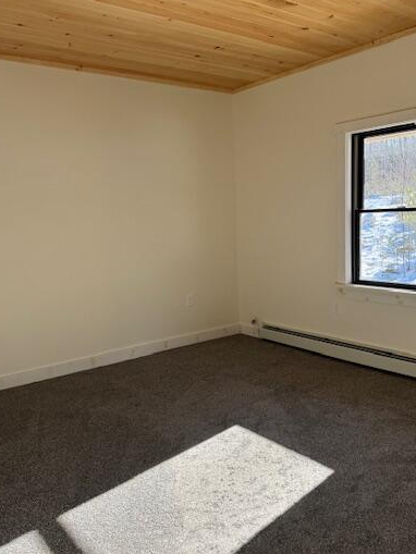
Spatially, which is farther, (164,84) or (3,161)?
(164,84)

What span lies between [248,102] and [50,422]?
367cm

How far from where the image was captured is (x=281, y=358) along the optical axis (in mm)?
4681

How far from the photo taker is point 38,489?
2.58 m

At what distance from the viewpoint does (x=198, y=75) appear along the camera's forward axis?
4757 millimetres

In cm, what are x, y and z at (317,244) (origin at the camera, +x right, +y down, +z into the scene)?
(102, -31, 469)

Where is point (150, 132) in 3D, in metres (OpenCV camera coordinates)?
(-0.55, -1.40, 4.80)

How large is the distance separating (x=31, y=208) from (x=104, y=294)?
3.34 ft

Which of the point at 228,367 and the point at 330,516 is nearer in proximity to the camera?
the point at 330,516

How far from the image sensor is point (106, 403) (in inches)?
147

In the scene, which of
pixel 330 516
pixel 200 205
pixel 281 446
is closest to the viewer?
pixel 330 516

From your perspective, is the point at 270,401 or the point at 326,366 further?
the point at 326,366

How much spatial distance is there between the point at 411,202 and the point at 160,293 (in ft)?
8.00

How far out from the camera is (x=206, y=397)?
3793 mm

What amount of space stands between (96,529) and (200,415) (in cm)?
132

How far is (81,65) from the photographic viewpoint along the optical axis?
14.0ft

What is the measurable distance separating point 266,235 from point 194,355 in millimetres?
1444

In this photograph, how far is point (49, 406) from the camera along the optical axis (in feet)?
12.1

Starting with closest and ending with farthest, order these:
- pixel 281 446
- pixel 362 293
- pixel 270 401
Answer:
1. pixel 281 446
2. pixel 270 401
3. pixel 362 293

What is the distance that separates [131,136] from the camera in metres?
4.67

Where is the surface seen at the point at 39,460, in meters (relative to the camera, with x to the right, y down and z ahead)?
(-0.97, 1.06, 2.88)

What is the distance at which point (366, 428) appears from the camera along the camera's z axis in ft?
10.5

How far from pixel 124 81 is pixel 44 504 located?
361 cm
